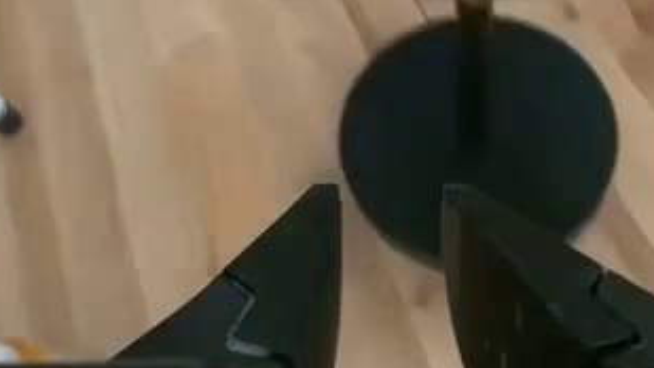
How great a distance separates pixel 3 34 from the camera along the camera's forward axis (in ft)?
1.664

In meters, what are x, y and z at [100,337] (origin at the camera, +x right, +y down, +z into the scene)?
(-0.127, 0.085, 0.402)

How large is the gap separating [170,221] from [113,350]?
78 millimetres

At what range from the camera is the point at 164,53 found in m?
0.471

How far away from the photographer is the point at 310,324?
0.219ft

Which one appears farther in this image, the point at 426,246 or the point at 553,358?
the point at 426,246

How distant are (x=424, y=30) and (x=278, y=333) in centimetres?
36.4

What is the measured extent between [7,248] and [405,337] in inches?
9.86

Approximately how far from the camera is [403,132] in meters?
0.384

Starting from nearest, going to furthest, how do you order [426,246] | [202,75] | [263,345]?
[263,345], [426,246], [202,75]

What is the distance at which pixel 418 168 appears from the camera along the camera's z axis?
37.4 cm

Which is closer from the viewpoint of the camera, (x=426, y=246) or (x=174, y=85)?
(x=426, y=246)

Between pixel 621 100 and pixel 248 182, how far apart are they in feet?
0.738

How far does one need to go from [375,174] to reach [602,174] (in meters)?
0.118

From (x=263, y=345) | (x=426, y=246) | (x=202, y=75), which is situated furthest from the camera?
(x=202, y=75)

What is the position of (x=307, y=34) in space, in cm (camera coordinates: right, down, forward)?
(-1.3, -10.0, 45.4)

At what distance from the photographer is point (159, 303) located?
403 millimetres

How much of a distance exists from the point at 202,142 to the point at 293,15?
10.7cm

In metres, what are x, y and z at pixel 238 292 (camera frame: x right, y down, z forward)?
(-0.009, 0.011, 0.072)

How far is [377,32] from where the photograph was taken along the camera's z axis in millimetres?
444

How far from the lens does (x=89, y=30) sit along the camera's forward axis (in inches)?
19.36

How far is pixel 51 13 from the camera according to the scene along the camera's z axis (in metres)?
0.506
